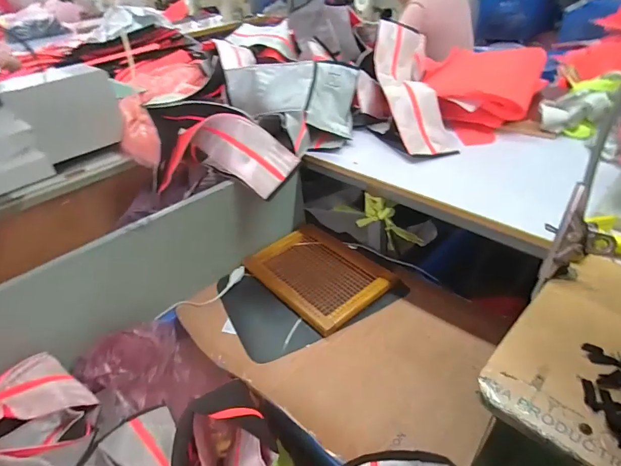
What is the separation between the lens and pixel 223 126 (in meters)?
0.962

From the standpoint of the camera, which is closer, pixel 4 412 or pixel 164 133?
pixel 4 412

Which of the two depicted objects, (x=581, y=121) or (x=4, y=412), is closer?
(x=4, y=412)

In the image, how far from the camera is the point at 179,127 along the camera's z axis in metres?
1.033

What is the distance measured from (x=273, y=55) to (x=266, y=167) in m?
0.709

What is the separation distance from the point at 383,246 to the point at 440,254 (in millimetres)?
251

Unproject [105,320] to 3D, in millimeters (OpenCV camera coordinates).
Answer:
(-423, 180, 807)

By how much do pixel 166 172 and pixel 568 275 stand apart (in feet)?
2.936

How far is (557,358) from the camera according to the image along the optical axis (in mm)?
476

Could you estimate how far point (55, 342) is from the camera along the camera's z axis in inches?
29.68

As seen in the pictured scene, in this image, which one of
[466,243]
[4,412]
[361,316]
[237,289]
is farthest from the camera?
[466,243]

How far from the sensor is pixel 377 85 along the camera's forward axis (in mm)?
1087

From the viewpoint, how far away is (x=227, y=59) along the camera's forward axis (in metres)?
1.265

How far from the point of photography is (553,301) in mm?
537

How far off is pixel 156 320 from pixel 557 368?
30.47 inches

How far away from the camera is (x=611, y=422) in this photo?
0.414 metres

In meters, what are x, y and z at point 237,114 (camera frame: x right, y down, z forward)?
(-0.179, -0.290, 0.957)

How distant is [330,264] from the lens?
999 millimetres

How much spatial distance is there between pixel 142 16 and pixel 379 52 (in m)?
1.549

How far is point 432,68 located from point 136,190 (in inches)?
39.24

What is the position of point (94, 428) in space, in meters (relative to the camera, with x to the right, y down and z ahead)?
(-0.410, 0.371, 0.743)

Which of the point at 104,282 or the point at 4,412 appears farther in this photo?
the point at 104,282

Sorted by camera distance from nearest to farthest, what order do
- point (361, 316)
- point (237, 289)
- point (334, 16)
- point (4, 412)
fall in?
point (4, 412), point (361, 316), point (237, 289), point (334, 16)
